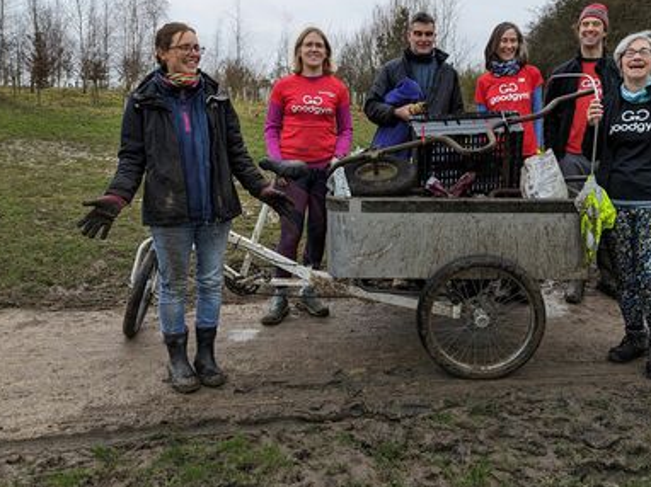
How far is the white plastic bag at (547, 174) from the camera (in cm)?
374.6
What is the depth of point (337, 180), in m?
3.734
